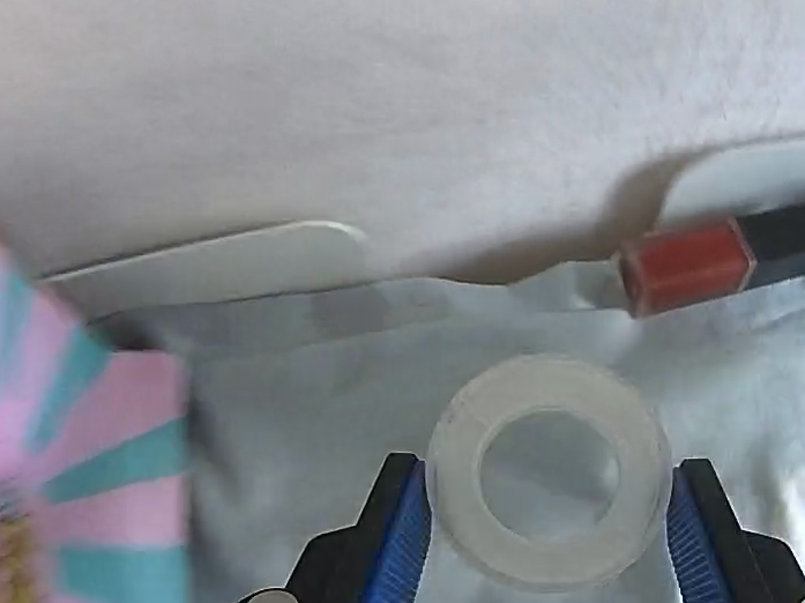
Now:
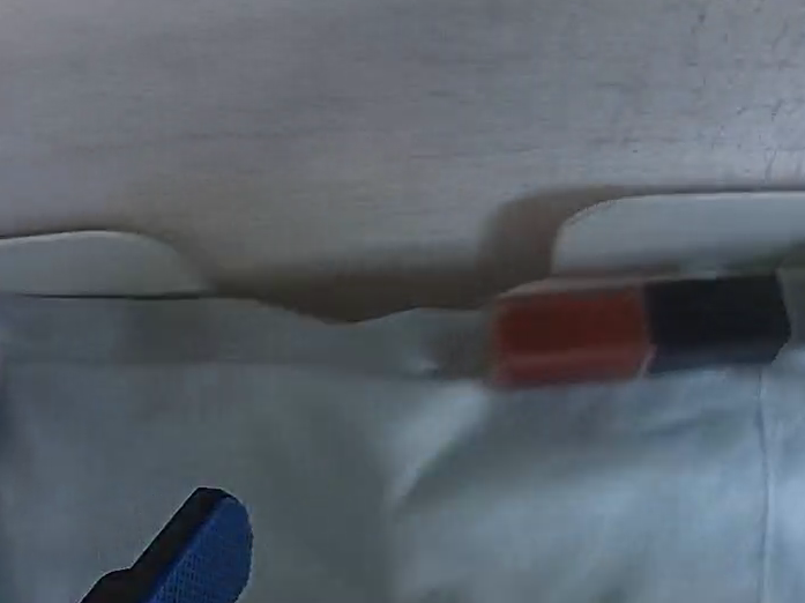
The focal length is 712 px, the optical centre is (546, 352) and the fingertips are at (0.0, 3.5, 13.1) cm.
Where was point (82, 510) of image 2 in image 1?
[285, 483]
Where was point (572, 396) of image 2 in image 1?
[694, 311]
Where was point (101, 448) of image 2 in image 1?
[298, 424]
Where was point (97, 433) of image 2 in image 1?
[293, 411]
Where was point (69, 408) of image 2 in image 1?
[265, 393]
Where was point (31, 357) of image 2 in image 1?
[219, 357]
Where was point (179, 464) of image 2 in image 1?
[378, 425]
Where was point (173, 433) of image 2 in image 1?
[367, 399]
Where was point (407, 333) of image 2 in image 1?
[562, 279]
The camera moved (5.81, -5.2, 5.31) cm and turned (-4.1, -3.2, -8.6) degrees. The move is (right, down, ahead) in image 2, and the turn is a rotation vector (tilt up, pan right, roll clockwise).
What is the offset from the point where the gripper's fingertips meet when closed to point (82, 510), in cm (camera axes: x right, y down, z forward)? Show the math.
Same point in image 1: (285, 483)
Lens distortion: too large to triangulate
Depth ≈ 17.4 cm
Right of the camera ≈ -13.7 cm
Down from the camera ≈ 4.7 cm
From the fingertips = (right, down, depth) - fingertips = (-13.7, 4.7, 17.4) - (0.0, 3.5, 13.1) = (-13.7, 1.2, 4.3) cm
Between the fingers? no
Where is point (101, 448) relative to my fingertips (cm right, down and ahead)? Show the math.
Same point in image 1: (298, 424)
Lens distortion: too large to triangulate
Depth ≈ 18.1 cm
Right of the camera ≈ -13.3 cm
Down from the camera ≈ 2.9 cm
From the fingertips = (right, down, depth) - fingertips = (-13.3, 2.9, 18.1) - (0.0, 3.5, 13.1) = (-13.3, -0.6, 5.0) cm
Between the fingers? no
